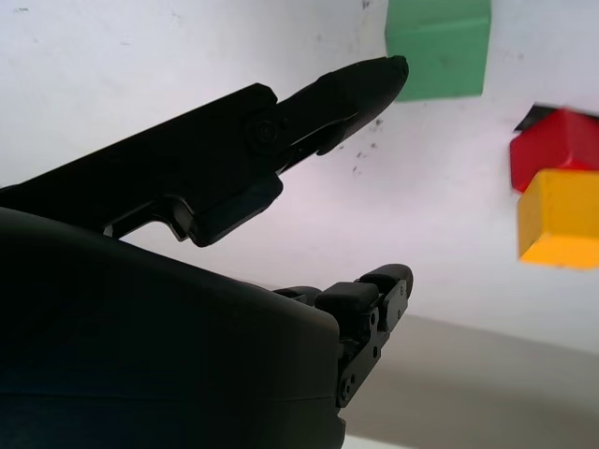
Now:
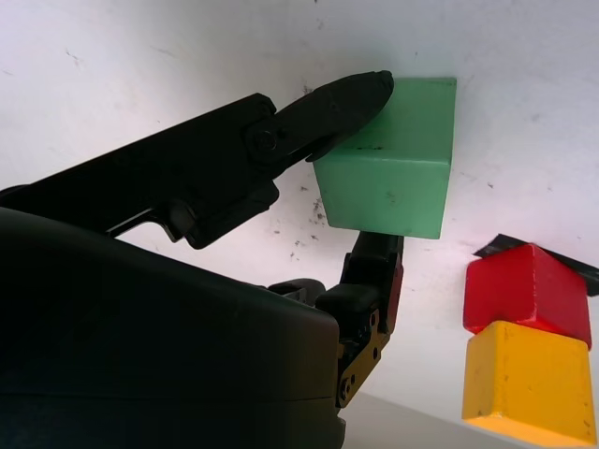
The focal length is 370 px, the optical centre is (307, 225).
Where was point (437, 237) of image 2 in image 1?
[482, 92]
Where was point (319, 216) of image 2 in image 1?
[377, 122]
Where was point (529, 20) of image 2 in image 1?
out of view
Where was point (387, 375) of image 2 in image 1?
[446, 290]
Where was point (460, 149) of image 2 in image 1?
[492, 28]
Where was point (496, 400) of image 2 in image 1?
[544, 225]
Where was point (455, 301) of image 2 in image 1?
[502, 186]
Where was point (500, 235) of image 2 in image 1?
[534, 106]
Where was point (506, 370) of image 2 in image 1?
[550, 203]
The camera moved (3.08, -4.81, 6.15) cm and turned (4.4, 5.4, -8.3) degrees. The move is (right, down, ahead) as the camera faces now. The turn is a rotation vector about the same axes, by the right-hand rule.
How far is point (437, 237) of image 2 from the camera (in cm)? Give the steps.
In image 1: (482, 92)
Lens distortion: small
Corrected for the turn = (482, 92) rotated by (-4.4, -5.4, 8.3) degrees = (452, 150)
Disparity in y = 150 − 237 = -87 px
Pixels from centre = 150 − 225 = -75 px
Depth = (focal length × move down − pixels from centre × move ahead) ÷ disparity = (370 × (-4.81) − (-75) × 6.15) ÷ (-87) = (-1779.7 − (-461.25)) ÷ (-87) = -1318.45 ÷ (-87) = 15.2 cm
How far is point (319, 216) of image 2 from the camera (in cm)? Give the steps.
In image 1: (377, 122)
Lens distortion: small
Corrected for the turn = (377, 122) rotated by (-4.4, -5.4, 8.3) degrees = (352, 162)
Disparity in y = 162 − 216 = -54 px
Pixels from centre = 162 − 225 = -63 px
Depth = (focal length × move down − pixels from centre × move ahead) ÷ disparity = (370 × (-4.81) − (-63) × 6.15) ÷ (-54) = (-1779.7 − (-387.45)) ÷ (-54) = -1392.25 ÷ (-54) = 25.8 cm
